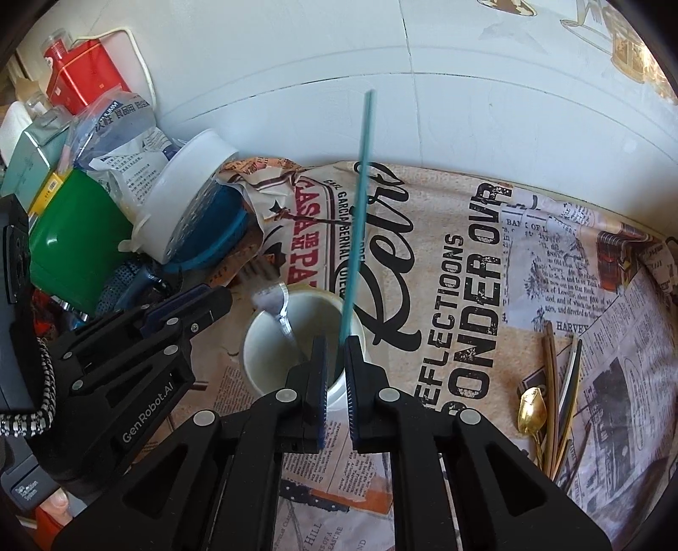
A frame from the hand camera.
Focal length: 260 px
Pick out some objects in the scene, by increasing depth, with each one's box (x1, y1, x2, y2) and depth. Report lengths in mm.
1. gold spoon: [517, 387, 547, 469]; 160 mm
2. silver fork: [239, 256, 308, 362]; 178 mm
3. white cup: [240, 285, 370, 410]; 186 mm
4. white plastic basket: [119, 129, 237, 264]; 227 mm
5. blue plastic bowl: [164, 186, 249, 273]; 319 mm

